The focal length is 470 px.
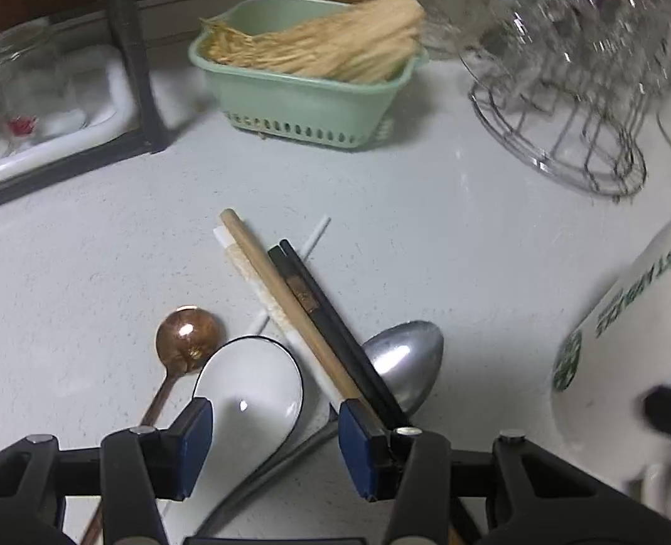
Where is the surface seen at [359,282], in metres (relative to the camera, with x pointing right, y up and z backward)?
(0.013, -0.005, -0.242)

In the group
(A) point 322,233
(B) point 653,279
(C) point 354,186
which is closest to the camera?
(B) point 653,279

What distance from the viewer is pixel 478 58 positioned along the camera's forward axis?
1.191 feet

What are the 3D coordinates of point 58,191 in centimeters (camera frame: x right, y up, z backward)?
(-17.7, 5.5, -26.4)

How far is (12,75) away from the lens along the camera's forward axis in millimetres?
235

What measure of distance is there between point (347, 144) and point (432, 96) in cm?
12.0

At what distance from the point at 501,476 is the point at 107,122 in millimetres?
293

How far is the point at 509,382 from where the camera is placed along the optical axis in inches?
8.48

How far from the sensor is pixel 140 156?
290 mm

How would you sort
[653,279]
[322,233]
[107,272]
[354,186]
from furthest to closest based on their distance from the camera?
[354,186], [322,233], [107,272], [653,279]

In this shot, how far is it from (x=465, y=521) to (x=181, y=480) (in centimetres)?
12.5

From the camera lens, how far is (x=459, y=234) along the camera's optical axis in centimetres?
27.1

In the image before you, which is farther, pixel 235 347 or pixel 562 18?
pixel 562 18

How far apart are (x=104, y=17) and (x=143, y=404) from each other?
0.333 meters

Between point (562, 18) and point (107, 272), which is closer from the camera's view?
point (107, 272)

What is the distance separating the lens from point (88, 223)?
25.0 cm

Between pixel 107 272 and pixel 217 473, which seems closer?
pixel 217 473

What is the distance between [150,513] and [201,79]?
36.0cm

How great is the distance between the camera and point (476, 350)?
22.5cm

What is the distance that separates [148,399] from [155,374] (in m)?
0.013

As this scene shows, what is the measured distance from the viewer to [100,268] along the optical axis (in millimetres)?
231

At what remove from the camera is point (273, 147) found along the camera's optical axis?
0.303 m

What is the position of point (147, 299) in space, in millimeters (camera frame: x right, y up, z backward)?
(-94, -13, -223)
